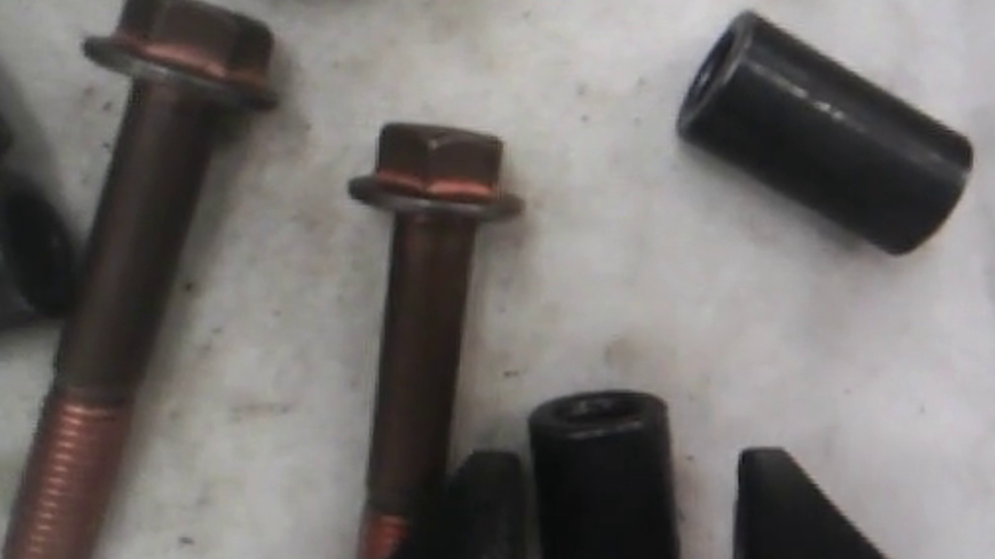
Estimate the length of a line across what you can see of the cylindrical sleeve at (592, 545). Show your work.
Physical size ≈ 1.7 cm
Opposite edges: (541, 550), (678, 538)
Apparent size = √((678 − 541)² + (550 − 538)²) = 138 px
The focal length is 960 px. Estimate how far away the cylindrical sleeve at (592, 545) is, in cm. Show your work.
Depth = focal length × physical size / apparent size = 960 × 1.7 / 138 = 11.8 cm
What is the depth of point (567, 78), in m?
0.12
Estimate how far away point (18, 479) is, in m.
0.12
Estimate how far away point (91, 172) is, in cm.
11.6
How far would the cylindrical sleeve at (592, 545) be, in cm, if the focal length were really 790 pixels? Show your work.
Depth = focal length × physical size / apparent size = 790 × 1.7 / 138 = 9.7 cm
